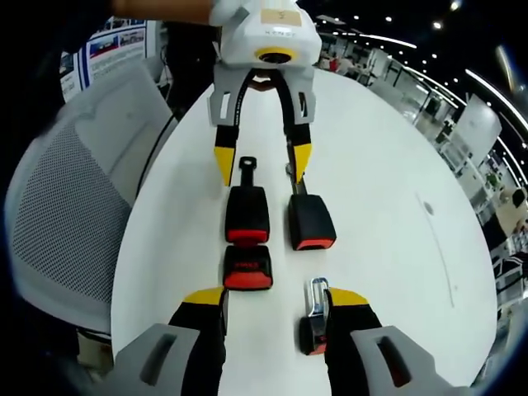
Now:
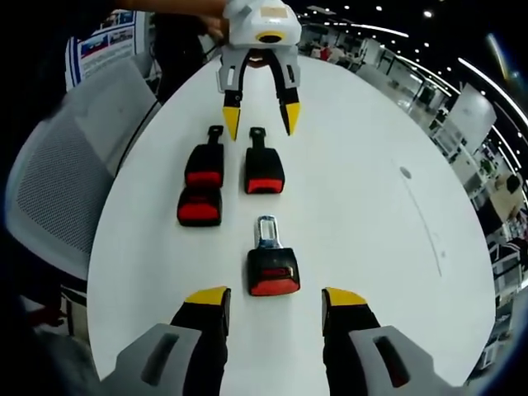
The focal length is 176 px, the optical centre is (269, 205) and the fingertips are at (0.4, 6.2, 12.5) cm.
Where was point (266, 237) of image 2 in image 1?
[317, 301]
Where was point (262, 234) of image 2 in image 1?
[313, 297]
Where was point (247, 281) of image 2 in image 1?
[299, 343]
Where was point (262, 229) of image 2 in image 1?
[314, 294]
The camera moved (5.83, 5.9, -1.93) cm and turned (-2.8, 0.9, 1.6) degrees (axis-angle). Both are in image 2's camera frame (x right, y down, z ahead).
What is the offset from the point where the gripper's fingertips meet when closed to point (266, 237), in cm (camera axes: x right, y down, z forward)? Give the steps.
Same point in image 1: (317, 301)
Lens distortion: too large to triangulate
Depth ~ 19.9 cm
Right of the camera = (x - centre x) * depth / focal length = (266 - 269) * 19.9 / 176 = -0.3 cm
Down from the camera = (y - centre y) * depth / focal length = (237 - 205) * 19.9 / 176 = 3.6 cm
From the fingertips = (right, down, depth) - fingertips = (-0.3, 3.6, 19.9) - (0.4, 6.2, 12.5) = (-0.7, -2.6, 7.4) cm
Is that point where the fingertips would close? no
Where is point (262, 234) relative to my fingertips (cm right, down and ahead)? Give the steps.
Same point in image 1: (313, 297)
Lens distortion: too large to triangulate
Depth ~ 19.9 cm
Right of the camera ~ -0.7 cm
Down from the camera ~ 3.4 cm
From the fingertips = (right, down, depth) - fingertips = (-0.7, 3.4, 19.9) - (0.4, 6.2, 12.5) = (-1.1, -2.8, 7.4) cm
Is that point where the fingertips would close? no
